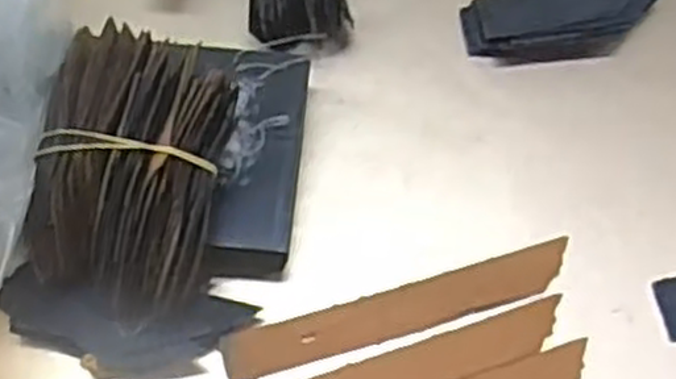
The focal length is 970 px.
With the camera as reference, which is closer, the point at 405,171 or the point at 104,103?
the point at 104,103

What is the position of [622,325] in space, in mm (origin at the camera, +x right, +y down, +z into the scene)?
(97, 46, 344)

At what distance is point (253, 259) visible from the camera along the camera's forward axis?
0.34 m

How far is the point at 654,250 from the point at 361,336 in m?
0.11

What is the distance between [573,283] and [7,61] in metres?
0.21

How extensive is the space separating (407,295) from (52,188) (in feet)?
0.42

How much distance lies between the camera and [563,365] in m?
0.34

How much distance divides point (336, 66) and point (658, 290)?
143 millimetres

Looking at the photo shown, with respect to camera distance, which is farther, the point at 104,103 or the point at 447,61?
the point at 447,61

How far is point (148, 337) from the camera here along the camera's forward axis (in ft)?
1.05

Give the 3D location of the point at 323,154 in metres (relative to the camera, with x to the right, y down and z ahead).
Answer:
(-0.006, -0.013, 0.369)

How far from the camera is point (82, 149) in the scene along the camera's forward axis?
0.30 m

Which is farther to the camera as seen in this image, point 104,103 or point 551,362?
point 551,362

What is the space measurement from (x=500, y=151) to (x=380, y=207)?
51 millimetres

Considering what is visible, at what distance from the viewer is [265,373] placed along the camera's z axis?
1.089ft

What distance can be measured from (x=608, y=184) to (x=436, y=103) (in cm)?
7.0

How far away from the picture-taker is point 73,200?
303 mm

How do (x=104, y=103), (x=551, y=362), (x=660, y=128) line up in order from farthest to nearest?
(x=660, y=128) > (x=551, y=362) > (x=104, y=103)

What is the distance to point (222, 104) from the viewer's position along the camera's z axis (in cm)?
31.5

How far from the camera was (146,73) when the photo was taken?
1.023ft

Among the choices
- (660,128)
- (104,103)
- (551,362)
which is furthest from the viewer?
(660,128)

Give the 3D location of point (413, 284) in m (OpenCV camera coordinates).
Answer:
(0.026, 0.033, 0.346)

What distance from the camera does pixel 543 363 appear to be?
0.34 meters
